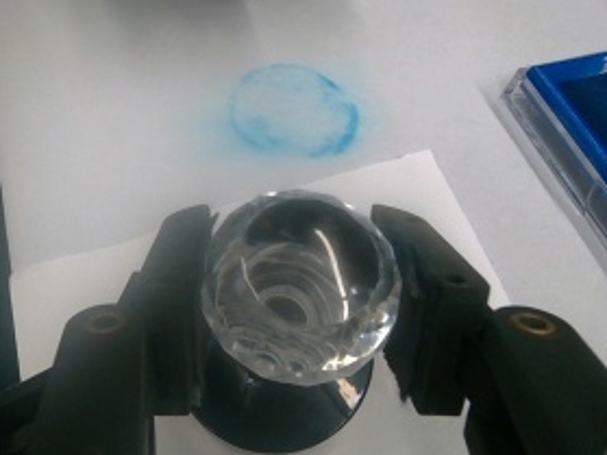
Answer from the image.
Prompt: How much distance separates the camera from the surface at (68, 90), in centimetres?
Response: 17

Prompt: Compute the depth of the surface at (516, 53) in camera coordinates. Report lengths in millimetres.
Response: 211

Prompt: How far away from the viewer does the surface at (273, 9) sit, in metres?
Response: 0.20

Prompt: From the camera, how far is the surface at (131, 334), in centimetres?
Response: 7

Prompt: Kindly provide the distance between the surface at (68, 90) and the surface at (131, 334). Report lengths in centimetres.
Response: 14

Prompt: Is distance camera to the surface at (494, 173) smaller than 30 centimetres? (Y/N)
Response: Y

